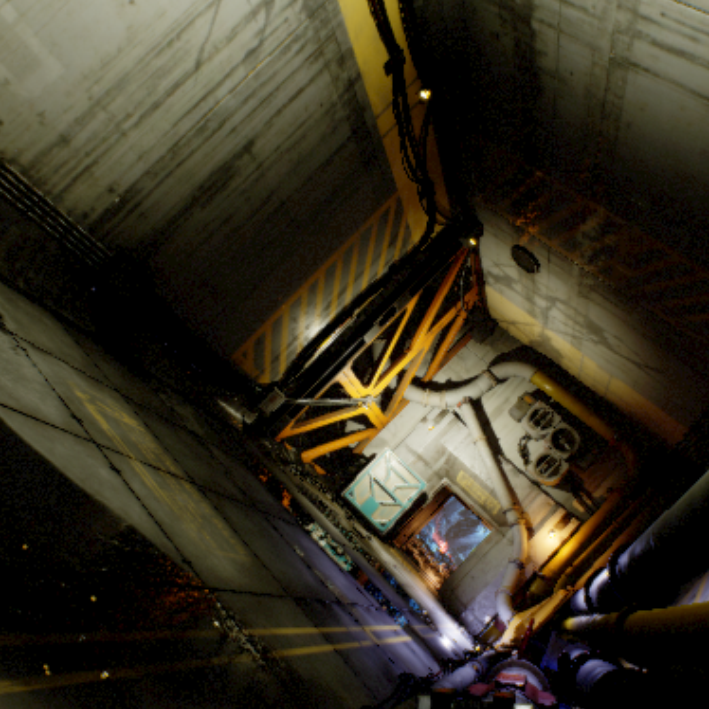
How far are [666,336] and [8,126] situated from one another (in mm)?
11148

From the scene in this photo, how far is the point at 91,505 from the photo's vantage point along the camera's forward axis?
3.64 meters

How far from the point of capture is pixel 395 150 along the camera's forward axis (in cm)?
1097

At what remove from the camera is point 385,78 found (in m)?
9.79

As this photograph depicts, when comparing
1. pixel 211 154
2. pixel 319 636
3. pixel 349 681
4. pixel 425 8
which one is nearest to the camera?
pixel 349 681

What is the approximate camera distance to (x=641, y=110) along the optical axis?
8.19 metres

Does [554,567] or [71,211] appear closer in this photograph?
[71,211]

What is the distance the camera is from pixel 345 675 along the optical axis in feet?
15.1

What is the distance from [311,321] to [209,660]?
9.46m

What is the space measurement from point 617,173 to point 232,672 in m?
9.02

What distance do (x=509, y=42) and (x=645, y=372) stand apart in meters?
7.89

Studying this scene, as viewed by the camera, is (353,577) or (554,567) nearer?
(353,577)

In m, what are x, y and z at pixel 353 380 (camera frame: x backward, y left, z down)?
(-15.12, 0.00, 0.70)

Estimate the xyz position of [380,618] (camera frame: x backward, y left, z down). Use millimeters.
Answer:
(-7505, -337, 3415)

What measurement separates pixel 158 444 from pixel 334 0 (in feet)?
20.2

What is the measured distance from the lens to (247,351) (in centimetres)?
1145

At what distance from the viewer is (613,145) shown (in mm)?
9070

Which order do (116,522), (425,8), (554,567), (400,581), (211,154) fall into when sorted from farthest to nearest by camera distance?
(554,567)
(400,581)
(425,8)
(211,154)
(116,522)

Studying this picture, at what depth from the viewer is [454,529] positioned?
4024cm

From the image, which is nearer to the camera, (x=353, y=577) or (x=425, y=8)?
(x=353, y=577)

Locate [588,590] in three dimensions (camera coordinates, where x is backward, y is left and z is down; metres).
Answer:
(-6.69, -2.71, 2.74)

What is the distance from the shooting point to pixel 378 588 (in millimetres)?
9376

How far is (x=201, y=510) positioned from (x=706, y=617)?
408 cm
